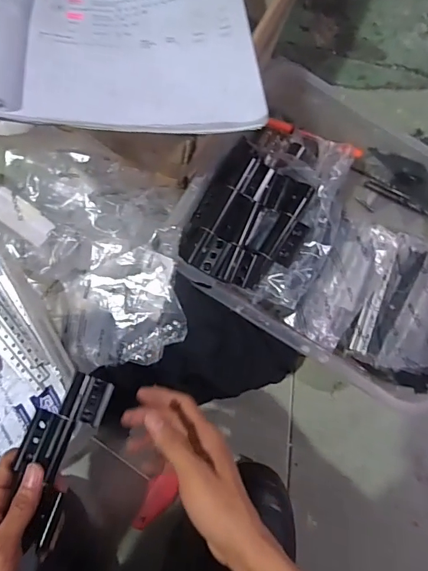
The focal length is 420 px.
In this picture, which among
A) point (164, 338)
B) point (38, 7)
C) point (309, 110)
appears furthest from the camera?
point (309, 110)

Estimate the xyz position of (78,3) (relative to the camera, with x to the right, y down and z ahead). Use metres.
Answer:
(-0.121, -0.252, 0.348)

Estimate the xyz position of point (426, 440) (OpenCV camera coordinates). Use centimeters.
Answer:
(25.2, 18.2, 55.4)

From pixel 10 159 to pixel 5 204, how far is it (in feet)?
0.303

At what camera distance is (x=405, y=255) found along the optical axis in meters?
0.532

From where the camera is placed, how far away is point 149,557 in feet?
1.721

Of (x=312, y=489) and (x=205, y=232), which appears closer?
(x=205, y=232)

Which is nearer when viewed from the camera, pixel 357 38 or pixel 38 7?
pixel 38 7

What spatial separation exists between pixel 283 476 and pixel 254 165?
36.4 centimetres

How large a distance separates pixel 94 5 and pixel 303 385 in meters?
0.468

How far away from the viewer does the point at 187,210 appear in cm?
45.8

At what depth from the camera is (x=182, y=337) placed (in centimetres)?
44.6

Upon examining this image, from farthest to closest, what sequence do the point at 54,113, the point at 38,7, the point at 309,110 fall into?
1. the point at 309,110
2. the point at 38,7
3. the point at 54,113

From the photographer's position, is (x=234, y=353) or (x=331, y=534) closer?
(x=234, y=353)

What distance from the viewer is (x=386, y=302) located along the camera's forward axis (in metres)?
0.528

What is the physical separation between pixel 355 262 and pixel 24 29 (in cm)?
41.4

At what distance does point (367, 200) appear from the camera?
0.551 metres

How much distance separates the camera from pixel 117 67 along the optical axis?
328 mm

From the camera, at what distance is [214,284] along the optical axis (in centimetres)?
45.7

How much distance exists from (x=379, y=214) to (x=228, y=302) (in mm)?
243

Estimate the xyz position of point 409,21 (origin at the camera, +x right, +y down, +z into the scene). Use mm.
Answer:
(257, -348, 552)

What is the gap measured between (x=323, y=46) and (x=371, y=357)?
1.296 ft

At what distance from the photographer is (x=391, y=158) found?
1.686 ft
